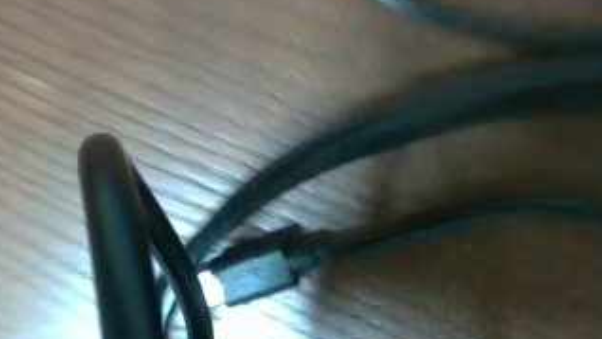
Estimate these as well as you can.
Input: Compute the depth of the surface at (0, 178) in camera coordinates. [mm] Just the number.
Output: 135
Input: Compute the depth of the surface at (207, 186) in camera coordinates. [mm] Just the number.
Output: 125
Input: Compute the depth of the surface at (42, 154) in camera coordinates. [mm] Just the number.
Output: 132
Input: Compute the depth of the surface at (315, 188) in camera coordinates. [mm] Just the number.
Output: 121
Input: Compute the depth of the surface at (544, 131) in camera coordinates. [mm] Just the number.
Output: 114
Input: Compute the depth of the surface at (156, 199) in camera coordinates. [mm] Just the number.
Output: 127
